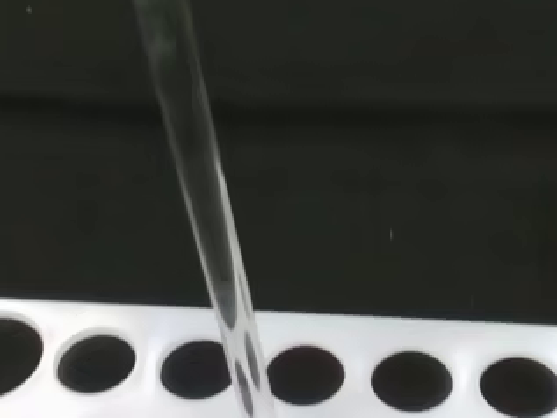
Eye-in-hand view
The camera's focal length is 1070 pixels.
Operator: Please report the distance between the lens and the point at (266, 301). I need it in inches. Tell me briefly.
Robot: Roughly 16.4 inches from the viewpoint.
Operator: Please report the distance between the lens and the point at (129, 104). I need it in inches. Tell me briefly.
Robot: Roughly 19.9 inches from the viewpoint.
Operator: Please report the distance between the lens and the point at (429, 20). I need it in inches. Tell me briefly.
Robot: Roughly 21.1 inches from the viewpoint.
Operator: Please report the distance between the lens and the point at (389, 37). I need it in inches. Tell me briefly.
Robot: Roughly 20.8 inches from the viewpoint.
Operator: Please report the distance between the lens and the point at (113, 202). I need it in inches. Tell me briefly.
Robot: Roughly 18.1 inches from the viewpoint.
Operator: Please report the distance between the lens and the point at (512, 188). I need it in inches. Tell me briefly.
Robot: Roughly 17.8 inches from the viewpoint.
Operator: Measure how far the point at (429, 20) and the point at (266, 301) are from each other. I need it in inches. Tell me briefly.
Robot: Around 7.6 inches.
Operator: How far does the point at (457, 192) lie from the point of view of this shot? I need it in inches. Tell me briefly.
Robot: Close to 17.8 inches.
